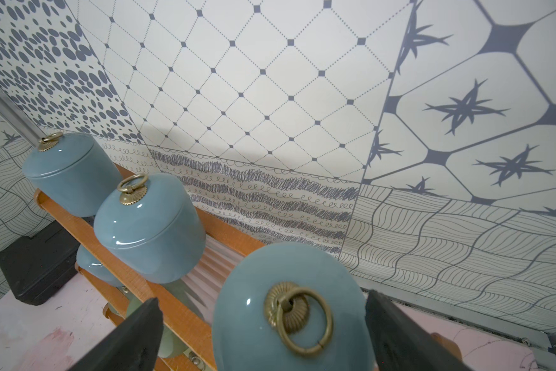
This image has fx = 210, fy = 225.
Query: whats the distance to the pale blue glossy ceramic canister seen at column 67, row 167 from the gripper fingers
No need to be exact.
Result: I'd put it at 0.26 metres.
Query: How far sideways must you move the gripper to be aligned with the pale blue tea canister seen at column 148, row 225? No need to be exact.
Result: For the pale blue tea canister seen at column 148, row 225: 0.09 metres left.
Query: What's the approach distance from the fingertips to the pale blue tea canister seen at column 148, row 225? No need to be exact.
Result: The pale blue tea canister seen at column 148, row 225 is 0.07 metres ahead.
